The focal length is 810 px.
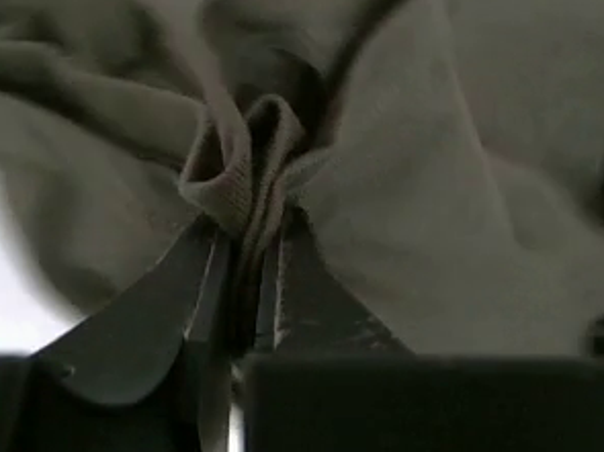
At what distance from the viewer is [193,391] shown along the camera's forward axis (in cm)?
8.1

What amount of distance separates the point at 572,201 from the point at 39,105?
16.0 cm

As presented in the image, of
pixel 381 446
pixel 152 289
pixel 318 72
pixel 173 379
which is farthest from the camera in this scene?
pixel 318 72

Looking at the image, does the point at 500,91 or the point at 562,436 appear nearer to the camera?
the point at 562,436

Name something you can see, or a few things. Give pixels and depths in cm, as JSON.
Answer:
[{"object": "cloth", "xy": [506, 125], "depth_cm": 23.8}]

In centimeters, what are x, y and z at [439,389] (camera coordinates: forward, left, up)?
(3.4, -0.6, -0.7)

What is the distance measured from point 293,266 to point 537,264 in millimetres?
143

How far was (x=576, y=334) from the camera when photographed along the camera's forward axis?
0.794 ft

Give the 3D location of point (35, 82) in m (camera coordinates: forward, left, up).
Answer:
(0.211, 0.071, 0.038)

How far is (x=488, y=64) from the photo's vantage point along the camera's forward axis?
0.24 meters

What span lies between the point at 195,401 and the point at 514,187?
0.566ft

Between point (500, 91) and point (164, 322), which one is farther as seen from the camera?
point (500, 91)

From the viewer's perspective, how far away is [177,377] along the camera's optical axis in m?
0.07

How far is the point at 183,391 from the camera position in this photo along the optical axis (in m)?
0.08

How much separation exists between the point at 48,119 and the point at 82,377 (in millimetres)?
150

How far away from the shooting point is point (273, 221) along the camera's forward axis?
5.17 inches

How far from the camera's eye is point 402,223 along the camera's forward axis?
7.77 inches

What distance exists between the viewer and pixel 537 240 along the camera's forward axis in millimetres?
237
